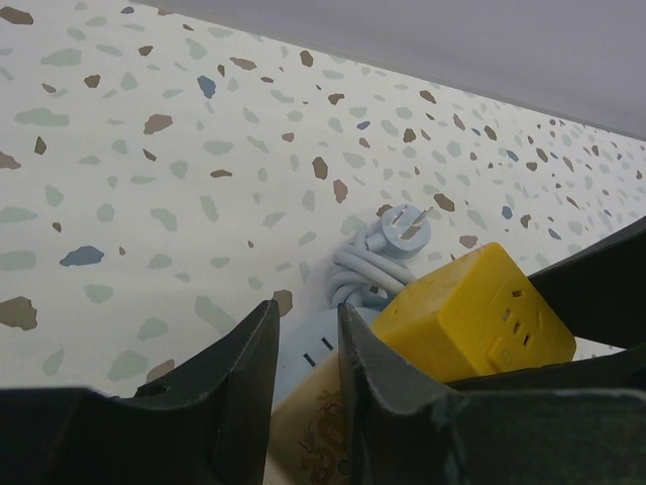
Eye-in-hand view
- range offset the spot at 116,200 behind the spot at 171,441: 18.1 cm.
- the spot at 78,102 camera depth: 24.5 cm.
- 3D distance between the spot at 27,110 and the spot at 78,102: 2.7 cm.
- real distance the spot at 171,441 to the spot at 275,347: 8.8 cm.
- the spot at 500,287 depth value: 15.7 cm.
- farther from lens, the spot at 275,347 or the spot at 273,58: The spot at 273,58.
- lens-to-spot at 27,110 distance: 23.1 cm.
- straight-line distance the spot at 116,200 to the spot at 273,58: 18.5 cm.
